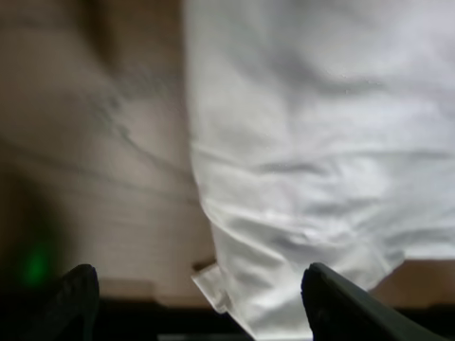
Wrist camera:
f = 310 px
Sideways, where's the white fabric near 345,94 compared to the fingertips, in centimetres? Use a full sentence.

Lining my fingers up with the white fabric near 345,94 takes a sideways move of 7.4 centimetres to the right.

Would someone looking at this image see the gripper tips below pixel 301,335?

No.

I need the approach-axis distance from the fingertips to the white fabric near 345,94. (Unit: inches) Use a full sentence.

Only counting the approach direction, the white fabric near 345,94 is forward of the fingertip plane by 3.4 inches.

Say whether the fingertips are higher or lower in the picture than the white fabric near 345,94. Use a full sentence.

In the picture, the fingertips appear lower than the white fabric near 345,94.

